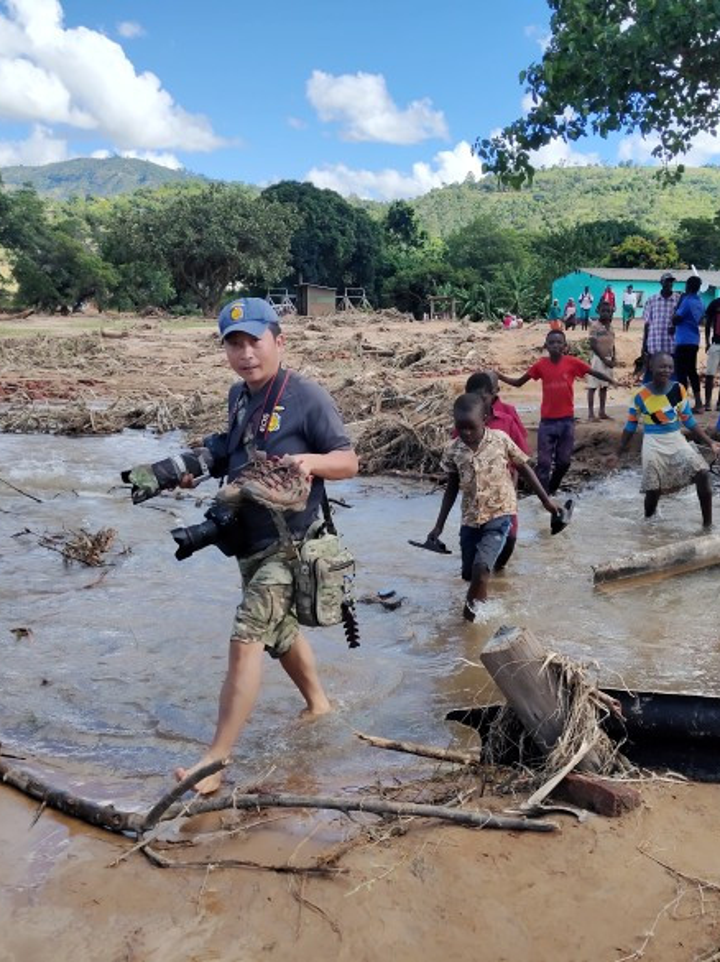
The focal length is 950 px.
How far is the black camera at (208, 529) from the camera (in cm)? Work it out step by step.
Endpoints: (170, 531), (234, 531)
Real size ≈ 25.0 cm
Size in pixels = 234 − 170 = 64 px
Distance from the camera = focal length × real size ÷ size in pixels = 950 × 25.0 ÷ 64 = 371.1 cm
